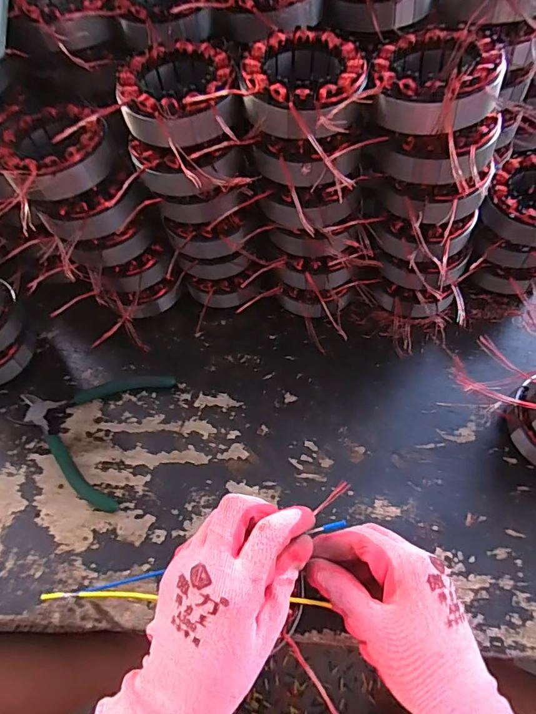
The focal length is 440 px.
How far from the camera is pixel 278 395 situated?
424mm

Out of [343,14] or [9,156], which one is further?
[343,14]

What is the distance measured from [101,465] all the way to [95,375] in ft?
0.327

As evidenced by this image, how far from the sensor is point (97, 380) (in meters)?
0.447

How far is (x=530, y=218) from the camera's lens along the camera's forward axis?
36.9cm

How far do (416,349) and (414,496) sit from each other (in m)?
0.146

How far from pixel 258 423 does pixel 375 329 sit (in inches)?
6.24

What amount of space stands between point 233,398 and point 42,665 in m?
0.327

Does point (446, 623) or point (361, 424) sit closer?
point (446, 623)

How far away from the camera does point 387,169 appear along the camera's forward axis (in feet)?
1.124

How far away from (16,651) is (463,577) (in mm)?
426

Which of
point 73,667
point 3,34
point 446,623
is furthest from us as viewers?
point 73,667

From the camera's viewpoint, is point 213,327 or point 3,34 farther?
point 213,327

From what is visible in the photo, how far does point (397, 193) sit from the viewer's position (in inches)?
14.03

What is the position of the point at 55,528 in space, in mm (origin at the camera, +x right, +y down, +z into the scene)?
(-178, 144, 369)

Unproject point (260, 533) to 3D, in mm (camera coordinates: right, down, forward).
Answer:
(-4, 104, 259)

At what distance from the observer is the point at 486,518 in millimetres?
355

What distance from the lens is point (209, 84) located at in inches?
11.83

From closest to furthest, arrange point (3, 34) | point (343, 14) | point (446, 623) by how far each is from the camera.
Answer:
point (446, 623)
point (3, 34)
point (343, 14)

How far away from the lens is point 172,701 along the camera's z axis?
236 mm

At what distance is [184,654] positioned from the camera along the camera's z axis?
0.241 metres

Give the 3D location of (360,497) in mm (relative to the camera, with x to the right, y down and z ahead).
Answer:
(77, 118, 369)
